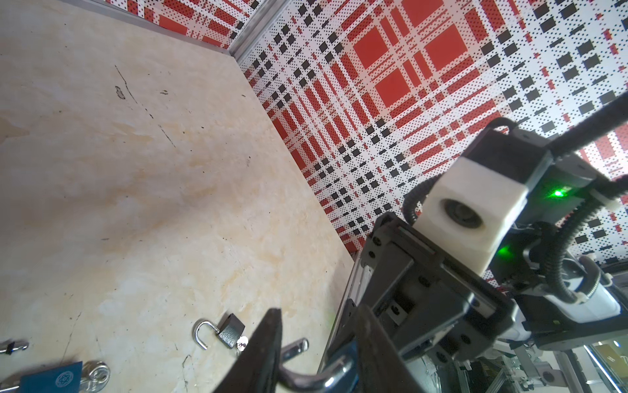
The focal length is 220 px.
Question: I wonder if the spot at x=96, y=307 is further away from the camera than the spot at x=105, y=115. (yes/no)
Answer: No.

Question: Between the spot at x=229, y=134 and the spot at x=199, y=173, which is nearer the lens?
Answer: The spot at x=199, y=173 is in front.

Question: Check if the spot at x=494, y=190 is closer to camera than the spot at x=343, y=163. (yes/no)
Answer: Yes.

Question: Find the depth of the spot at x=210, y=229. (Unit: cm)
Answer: Its depth is about 36 centimeters.

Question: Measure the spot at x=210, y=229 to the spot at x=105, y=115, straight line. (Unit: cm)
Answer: Around 21 centimeters.

